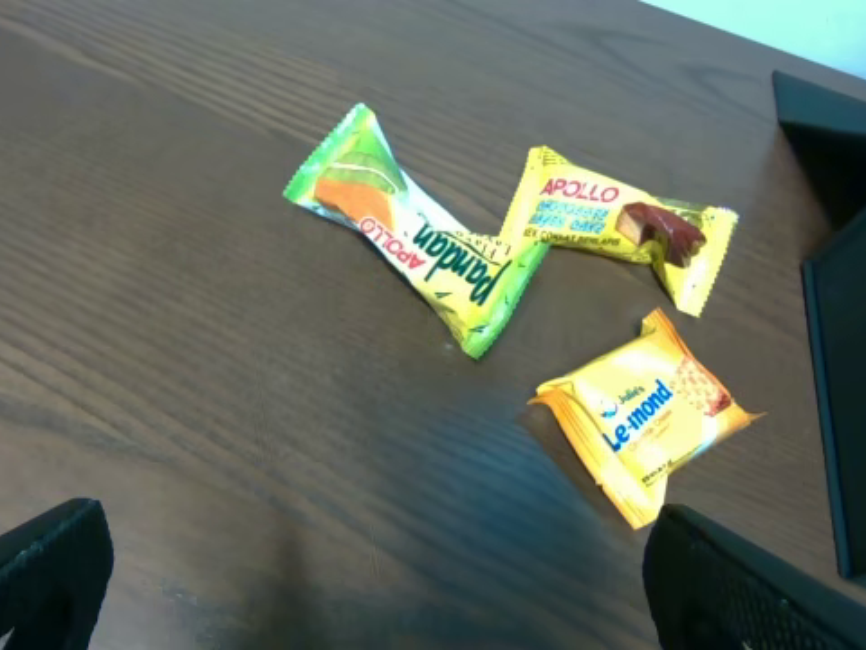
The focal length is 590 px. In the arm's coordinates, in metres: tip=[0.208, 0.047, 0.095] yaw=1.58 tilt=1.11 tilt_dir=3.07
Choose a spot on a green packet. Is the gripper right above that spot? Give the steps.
Green packet: at (468, 269)
Going straight down, the gripper lands at: (313, 642)
Gap right in the image ≈ 0.051 m
Gap up in the image ≈ 0.134 m
Image right, in the arm's axes = (cos(yaw), sin(yaw)) = (cos(1.58), sin(1.58)) = (-0.009, 1.000)
Image up, in the arm's axes = (-sin(yaw), cos(yaw)) = (-1.000, -0.009)
Move = gap right × image right + gap up × image up = 0.051 × (-0.009, 1.000) + 0.134 × (-1.000, -0.009) = (-0.134, 0.050) m
New position = tip + move = (0.208, 0.047) + (-0.134, 0.050) = (0.074, 0.097) m
Length of the move = √((-0.134)² + 0.050²) = 0.143 m
Lined up (within 0.02 m)? 0.143 ≥ 0.02, so no
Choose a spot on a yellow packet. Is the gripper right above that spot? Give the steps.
Yellow packet: at (644, 408)
Going straight down, the gripper lands at: (313, 642)
Gap right in the image ≈ 0.116 m
Gap up in the image ≈ 0.078 m
Image right, in the arm's axes = (cos(yaw), sin(yaw)) = (cos(1.58), sin(1.58)) = (-0.009, 1.000)
Image up, in the arm's axes = (-sin(yaw), cos(yaw)) = (-1.000, -0.009)
Move = gap right × image right + gap up × image up = 0.116 × (-0.009, 1.000) + 0.078 × (-1.000, -0.009) = (-0.079, 0.115) m
New position = tip + move = (0.208, 0.047) + (-0.079, 0.115) = (0.129, 0.162) m
Length of the move = √((-0.079)² + 0.115²) = 0.140 m
Lined up (within 0.02 m)? 0.140 ≥ 0.02, so no
